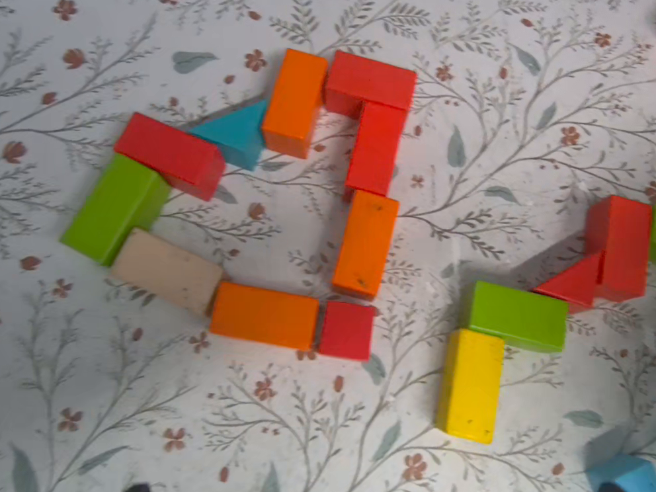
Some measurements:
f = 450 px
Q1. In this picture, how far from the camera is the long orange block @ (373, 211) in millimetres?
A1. 279

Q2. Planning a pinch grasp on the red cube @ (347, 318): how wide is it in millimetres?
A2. 29

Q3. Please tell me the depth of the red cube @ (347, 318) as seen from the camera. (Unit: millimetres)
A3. 263

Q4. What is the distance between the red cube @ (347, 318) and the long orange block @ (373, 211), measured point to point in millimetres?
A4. 65

